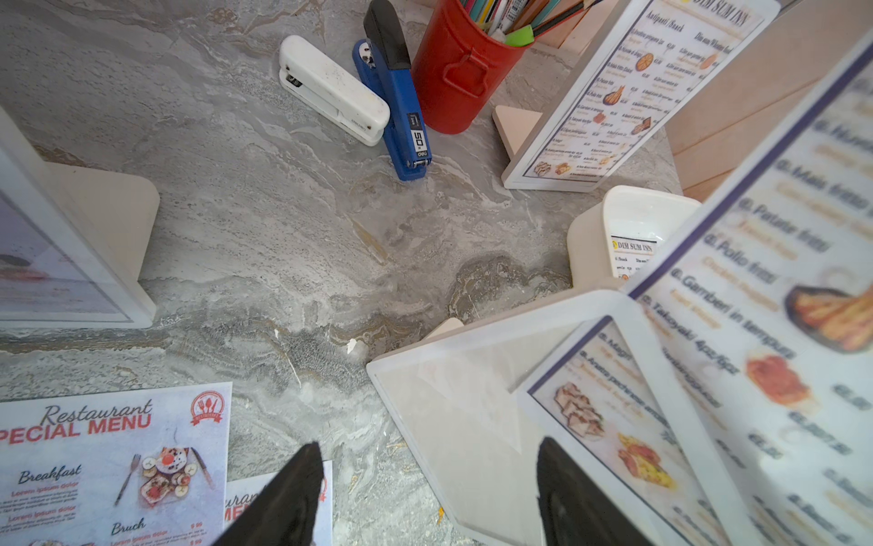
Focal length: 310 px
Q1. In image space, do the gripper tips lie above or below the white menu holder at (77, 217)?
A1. The gripper tips appear below the white menu holder at (77, 217) in the image.

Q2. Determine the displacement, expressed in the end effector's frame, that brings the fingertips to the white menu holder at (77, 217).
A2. It's 15.1 cm to the left, 5.1 cm up and 6.7 cm forward.

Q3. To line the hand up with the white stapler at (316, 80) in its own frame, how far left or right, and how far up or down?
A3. The sideways and vertical offset from the gripper's axis to the white stapler at (316, 80) is 9.8 cm to the left and 11.2 cm up.

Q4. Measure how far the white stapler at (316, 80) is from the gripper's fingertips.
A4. About 29.2 cm straight-line.

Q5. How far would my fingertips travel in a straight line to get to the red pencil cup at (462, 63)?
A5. That's about 28.7 cm.

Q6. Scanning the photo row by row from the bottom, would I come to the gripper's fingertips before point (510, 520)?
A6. No.

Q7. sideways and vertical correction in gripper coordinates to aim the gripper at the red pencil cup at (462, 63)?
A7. Aligning the claw with the red pencil cup at (462, 63) in the gripper's frame takes 2.9 cm to the right and 12.5 cm up.

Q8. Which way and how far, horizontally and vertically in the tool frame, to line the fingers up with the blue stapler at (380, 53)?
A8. In the gripper's own frame, pointing the fingers straight at the blue stapler at (380, 53) calls for a shift of 4.6 cm to the left and 13.5 cm up.

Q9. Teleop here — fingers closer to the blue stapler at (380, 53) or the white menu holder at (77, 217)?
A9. It's the white menu holder that's closer.

